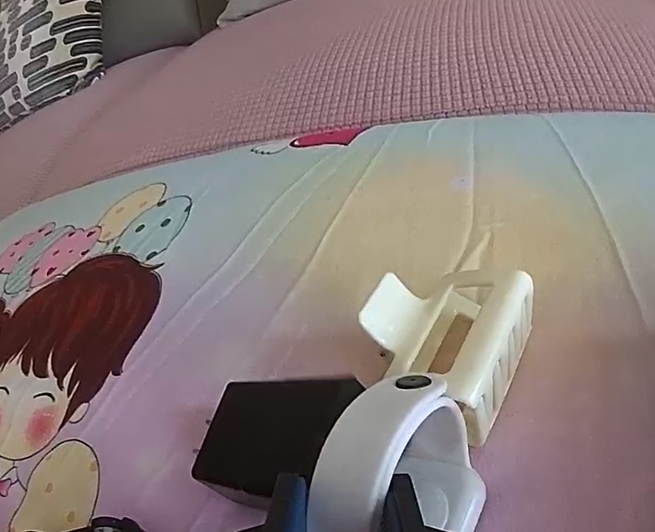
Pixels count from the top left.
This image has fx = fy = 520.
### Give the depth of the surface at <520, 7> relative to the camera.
Depth: 420 mm.

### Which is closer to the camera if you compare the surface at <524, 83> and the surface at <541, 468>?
The nearer one is the surface at <541, 468>.

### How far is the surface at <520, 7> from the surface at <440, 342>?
Straight line: 411 mm.

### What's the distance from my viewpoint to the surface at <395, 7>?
About 500 mm from the camera.

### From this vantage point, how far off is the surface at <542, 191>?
Depth: 217 mm.

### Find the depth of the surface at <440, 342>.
Looks like 151 mm.

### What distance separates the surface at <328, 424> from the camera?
Looks like 132 mm.

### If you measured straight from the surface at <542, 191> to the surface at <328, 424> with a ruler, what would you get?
Estimated: 150 mm.

